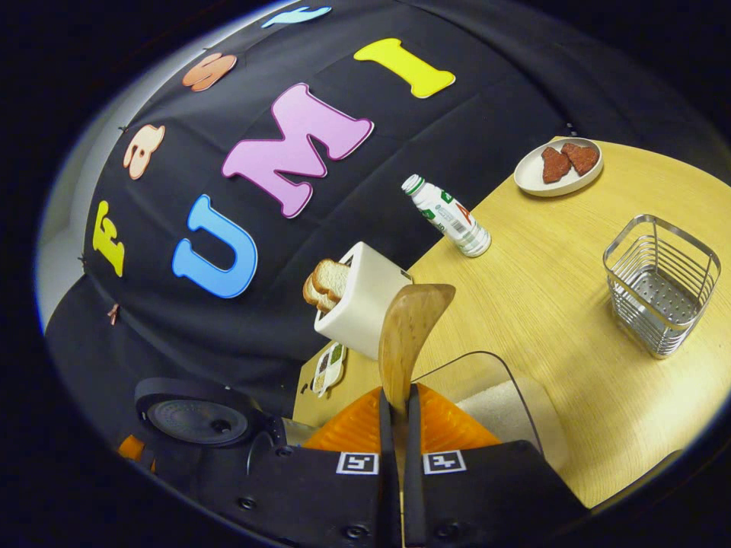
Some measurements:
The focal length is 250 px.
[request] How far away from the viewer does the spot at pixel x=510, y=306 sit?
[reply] 0.291 metres
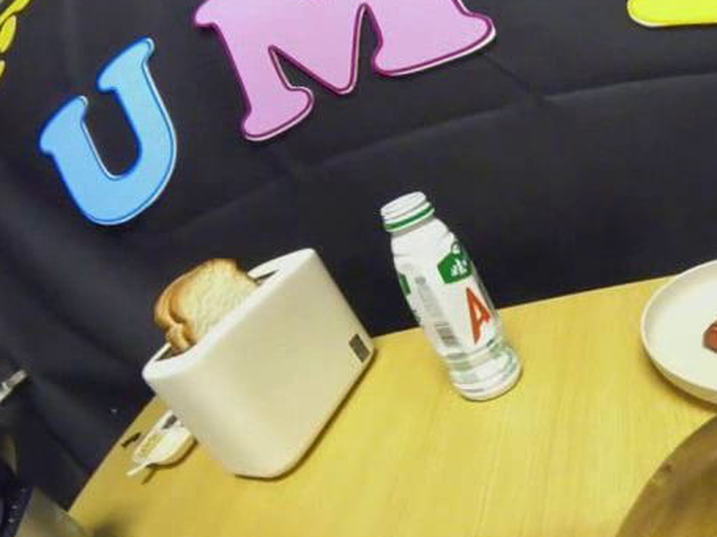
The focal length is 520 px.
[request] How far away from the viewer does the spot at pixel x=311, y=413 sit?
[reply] 0.490 metres
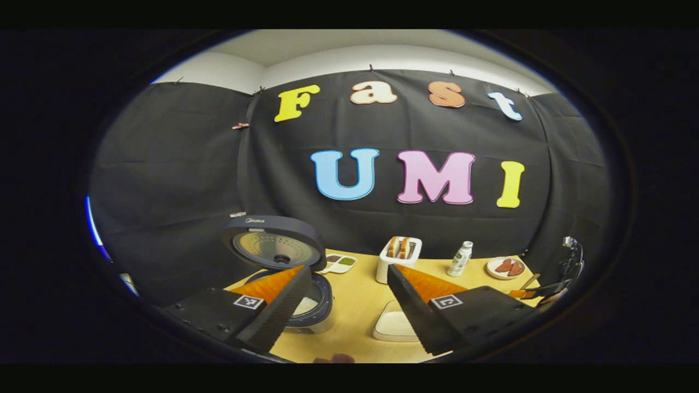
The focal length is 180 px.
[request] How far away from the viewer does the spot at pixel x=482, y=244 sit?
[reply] 0.664 metres
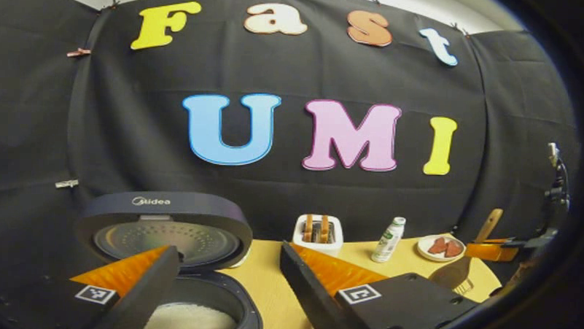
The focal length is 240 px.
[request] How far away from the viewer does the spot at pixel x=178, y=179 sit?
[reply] 0.764 metres
